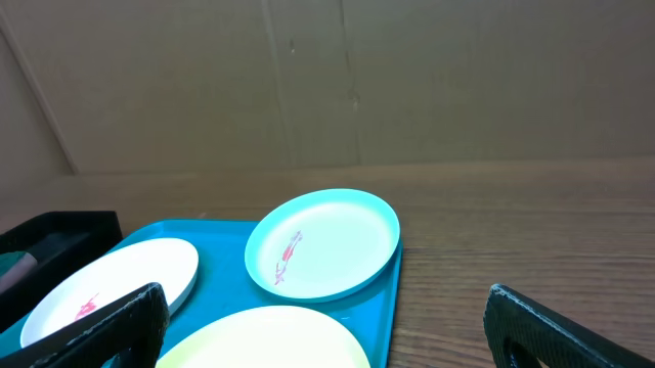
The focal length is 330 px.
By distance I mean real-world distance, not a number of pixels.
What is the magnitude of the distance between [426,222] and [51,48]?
35.71 inches

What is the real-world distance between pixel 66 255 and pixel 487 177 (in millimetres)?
625

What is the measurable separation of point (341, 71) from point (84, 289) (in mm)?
500

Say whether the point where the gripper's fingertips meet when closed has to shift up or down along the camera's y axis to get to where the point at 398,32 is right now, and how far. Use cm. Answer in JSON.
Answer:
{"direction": "up", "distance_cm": 27.8}

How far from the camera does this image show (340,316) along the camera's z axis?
320 millimetres

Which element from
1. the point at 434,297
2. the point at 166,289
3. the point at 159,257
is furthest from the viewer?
the point at 159,257

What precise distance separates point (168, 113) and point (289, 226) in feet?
1.548

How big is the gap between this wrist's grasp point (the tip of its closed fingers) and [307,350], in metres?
0.218

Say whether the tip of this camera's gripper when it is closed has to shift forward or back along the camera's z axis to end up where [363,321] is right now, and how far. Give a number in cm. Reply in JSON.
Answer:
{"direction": "forward", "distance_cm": 21.4}

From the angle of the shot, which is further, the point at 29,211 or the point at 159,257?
the point at 29,211

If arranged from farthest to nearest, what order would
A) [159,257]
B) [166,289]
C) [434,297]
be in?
[159,257], [166,289], [434,297]

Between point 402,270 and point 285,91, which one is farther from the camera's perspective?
point 285,91

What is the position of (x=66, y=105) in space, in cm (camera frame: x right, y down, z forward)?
(-65.2, -19.5, 82.9)

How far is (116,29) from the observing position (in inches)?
27.08

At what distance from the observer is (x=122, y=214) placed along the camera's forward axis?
0.633m

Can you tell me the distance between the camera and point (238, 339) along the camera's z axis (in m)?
0.303

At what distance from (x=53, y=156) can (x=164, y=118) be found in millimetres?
428

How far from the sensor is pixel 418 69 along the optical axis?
1.795 ft

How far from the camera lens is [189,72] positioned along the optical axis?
67.9 cm

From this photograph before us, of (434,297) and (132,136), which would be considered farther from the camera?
(132,136)

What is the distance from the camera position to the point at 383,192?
53.5cm

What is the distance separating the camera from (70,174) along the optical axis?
933 mm

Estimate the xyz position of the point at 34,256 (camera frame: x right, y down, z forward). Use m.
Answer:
(-0.468, 0.118, 0.530)

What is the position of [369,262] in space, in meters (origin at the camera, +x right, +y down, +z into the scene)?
(0.051, 0.088, 0.369)

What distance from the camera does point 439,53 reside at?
52.7 cm

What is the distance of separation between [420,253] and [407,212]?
94 mm

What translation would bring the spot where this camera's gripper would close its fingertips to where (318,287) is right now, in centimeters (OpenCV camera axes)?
(-0.6, 7.7, 25.7)
